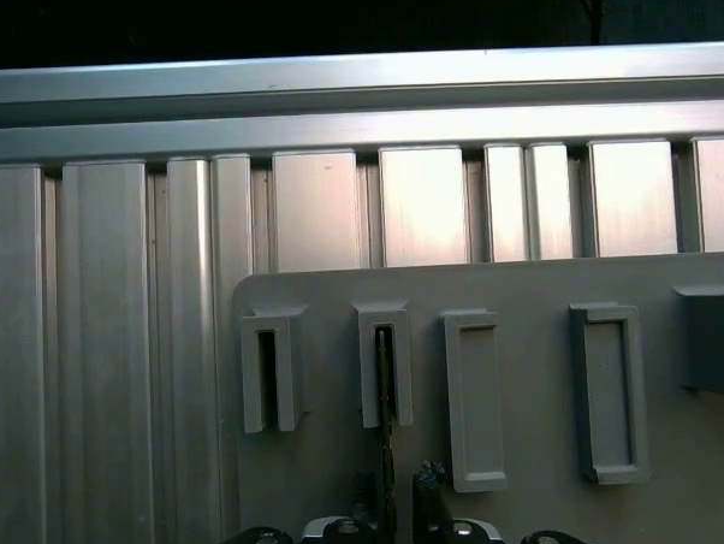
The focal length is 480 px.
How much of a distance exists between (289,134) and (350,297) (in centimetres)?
6.4

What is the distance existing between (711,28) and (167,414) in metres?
1.347

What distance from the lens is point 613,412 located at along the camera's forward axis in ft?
0.522

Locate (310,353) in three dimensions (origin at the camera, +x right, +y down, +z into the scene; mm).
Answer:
(-18, 28, 167)

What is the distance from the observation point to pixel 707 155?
7.09 inches

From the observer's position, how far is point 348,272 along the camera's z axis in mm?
169

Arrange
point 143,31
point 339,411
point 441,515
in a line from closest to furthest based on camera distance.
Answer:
point 441,515 → point 339,411 → point 143,31

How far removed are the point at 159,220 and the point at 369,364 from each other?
0.312 feet

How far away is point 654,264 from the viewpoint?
0.171 meters

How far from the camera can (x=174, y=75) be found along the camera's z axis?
17.6 cm

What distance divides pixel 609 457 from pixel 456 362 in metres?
0.061

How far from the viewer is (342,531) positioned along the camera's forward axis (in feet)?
0.346

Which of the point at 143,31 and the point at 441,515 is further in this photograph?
the point at 143,31

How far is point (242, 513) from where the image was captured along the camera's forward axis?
165 millimetres

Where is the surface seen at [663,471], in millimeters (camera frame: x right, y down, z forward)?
(107, 71, 167)

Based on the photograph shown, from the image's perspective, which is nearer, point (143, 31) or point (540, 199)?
point (540, 199)

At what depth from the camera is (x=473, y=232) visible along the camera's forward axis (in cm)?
17.7

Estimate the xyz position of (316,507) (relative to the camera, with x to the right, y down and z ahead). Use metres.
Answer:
(-0.016, 0.083, 0.165)

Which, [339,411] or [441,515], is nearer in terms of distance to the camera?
[441,515]

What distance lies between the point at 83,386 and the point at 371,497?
0.113 m

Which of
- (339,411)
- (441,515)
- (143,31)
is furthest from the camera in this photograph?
(143,31)

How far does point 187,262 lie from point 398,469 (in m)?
0.105

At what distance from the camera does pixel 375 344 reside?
14.9 cm
